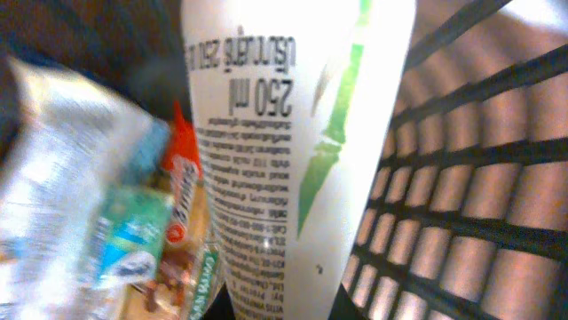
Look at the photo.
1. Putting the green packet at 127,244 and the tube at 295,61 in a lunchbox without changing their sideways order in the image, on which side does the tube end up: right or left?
Right.
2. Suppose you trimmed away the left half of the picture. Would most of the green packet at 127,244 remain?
No.
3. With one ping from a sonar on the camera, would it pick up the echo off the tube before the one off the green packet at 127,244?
Yes.
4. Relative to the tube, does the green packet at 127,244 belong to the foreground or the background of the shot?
The background.
